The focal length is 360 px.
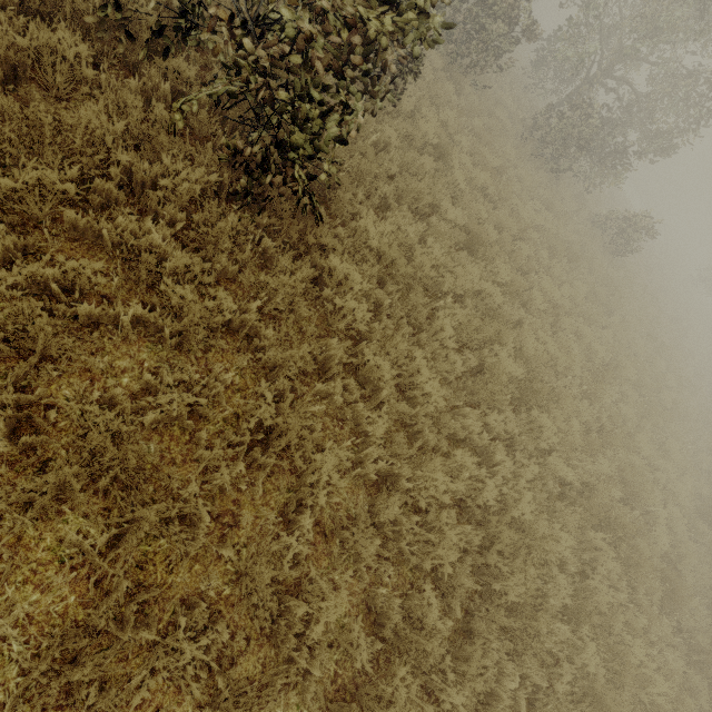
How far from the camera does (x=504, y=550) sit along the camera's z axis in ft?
15.3

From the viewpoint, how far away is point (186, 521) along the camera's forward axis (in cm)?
304

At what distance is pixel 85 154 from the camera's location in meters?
3.50

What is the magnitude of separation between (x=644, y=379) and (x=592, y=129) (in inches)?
393

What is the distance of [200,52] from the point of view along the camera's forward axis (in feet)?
17.8

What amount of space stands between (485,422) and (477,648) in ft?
10.9

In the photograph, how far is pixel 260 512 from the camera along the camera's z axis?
3434 mm

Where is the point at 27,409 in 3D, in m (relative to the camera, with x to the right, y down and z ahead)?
(-2.48, 0.41, 2.69)

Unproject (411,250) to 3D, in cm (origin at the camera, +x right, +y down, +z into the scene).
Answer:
(102, -195, 662)

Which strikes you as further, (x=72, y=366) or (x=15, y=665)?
(x=72, y=366)

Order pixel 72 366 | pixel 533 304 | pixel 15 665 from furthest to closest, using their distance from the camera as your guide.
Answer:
pixel 533 304 > pixel 72 366 > pixel 15 665

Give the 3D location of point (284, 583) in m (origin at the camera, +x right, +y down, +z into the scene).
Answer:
(-0.67, 2.12, 3.32)

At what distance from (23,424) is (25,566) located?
0.98m

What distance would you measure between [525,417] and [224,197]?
6.22 metres

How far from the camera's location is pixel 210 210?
165 inches

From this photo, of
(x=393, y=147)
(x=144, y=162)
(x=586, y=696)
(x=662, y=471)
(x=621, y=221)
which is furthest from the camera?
(x=621, y=221)

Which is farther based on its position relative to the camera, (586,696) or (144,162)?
(586,696)

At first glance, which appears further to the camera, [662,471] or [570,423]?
[662,471]

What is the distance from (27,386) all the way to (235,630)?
8.40 ft

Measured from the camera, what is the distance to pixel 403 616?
389cm

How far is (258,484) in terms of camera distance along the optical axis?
135 inches

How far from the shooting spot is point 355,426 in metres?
4.42

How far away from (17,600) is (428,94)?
1156cm
